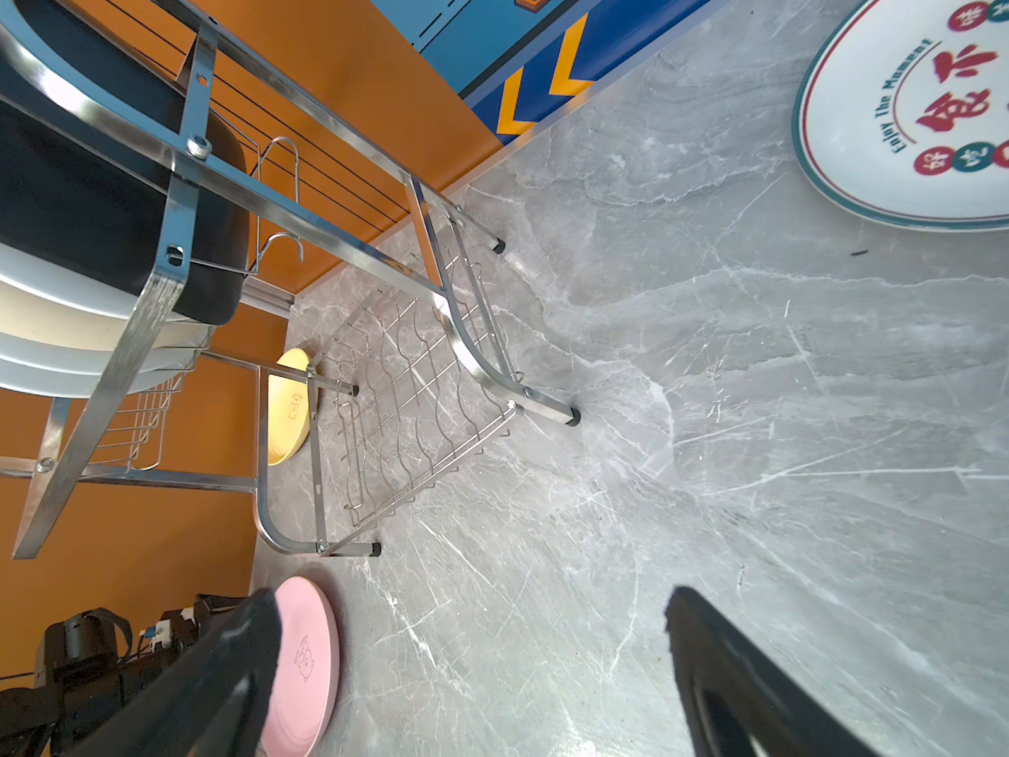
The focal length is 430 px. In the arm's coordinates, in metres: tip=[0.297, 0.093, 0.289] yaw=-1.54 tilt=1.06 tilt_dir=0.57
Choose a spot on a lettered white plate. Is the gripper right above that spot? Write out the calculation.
Lettered white plate: at (943, 111)
Spot straight below the gripper: (742, 565)
Offset right in the image: about 0.169 m
Offset up in the image: about 0.255 m
Image right, in the arm's axes = (cos(yaw), sin(yaw)) = (cos(-1.54), sin(-1.54)) = (0.031, -1.000)
Image up, in the arm's axes = (-sin(yaw), cos(yaw)) = (1.000, 0.031)
Move = offset right * image right + offset up * image up = 0.169 * (0.031, -1.000) + 0.255 * (1.000, 0.031) = (0.260, -0.161) m
New position = tip + move = (0.297, 0.093) + (0.260, -0.161) = (0.557, -0.068) m
Length of the move = sqrt(0.260^2 + (-0.161)^2) = 0.306 m
Lined up (within 0.02 m)? 0.306 >= 0.02, so no
